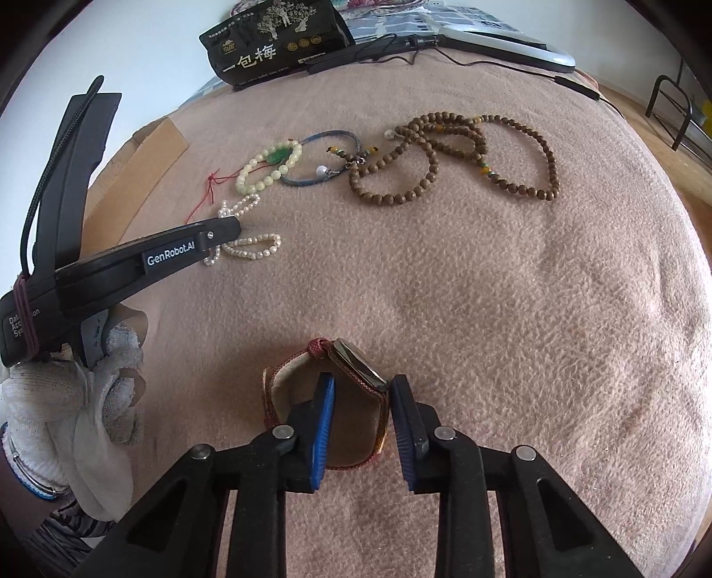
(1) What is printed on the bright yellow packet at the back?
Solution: The packet at the back is black, not yellow, and it has Chinese characters and a drawing of a tree on it.
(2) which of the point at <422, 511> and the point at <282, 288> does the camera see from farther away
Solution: point at <282, 288>
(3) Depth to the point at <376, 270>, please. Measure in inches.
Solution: 5.7
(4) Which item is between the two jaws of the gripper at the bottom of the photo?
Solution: A small open pouch-like item with reddish edging is between the jaws.
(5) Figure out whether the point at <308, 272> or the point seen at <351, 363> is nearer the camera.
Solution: point seen at <351, 363>
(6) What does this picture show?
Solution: Two black grippers, one held by a gloved hand, reach over a pinkish-beige cloth with beaded bracelets, a small open pouch-like item, a cardboard piece and a black packet on it.
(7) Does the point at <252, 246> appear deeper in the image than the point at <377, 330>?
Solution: yep
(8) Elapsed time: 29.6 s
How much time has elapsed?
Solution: The elapsed time is 29.6 s.
